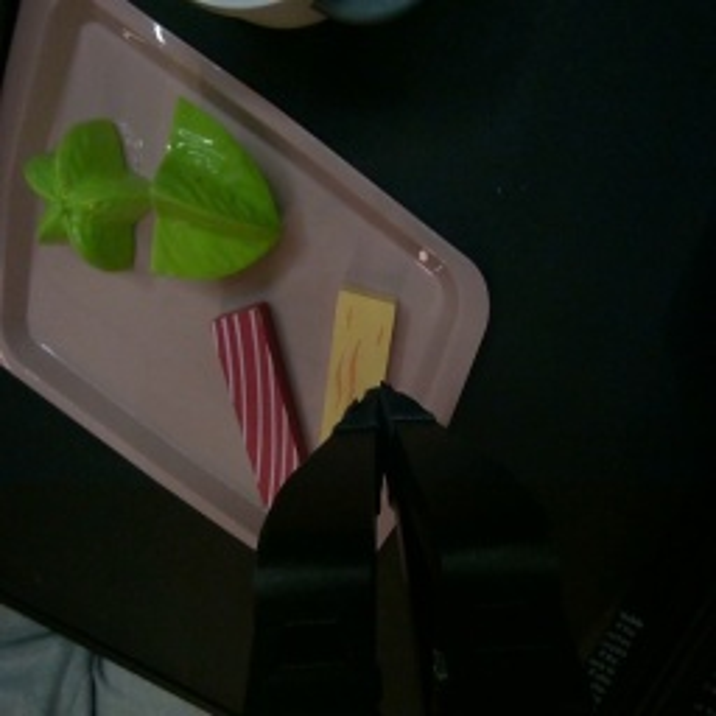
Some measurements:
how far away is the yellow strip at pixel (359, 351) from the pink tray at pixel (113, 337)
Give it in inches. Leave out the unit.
5.0

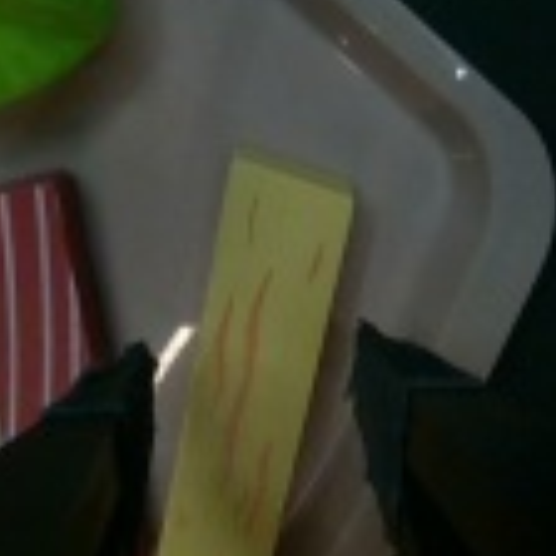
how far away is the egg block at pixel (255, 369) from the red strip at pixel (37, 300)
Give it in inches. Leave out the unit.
1.9

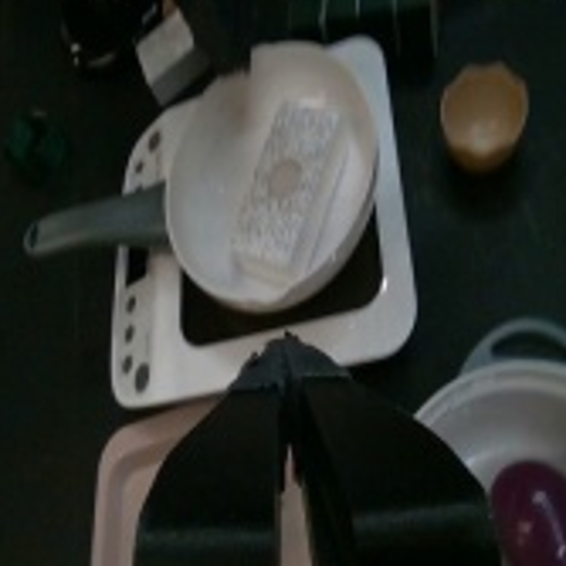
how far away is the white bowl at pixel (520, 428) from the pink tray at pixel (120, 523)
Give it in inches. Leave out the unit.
8.2

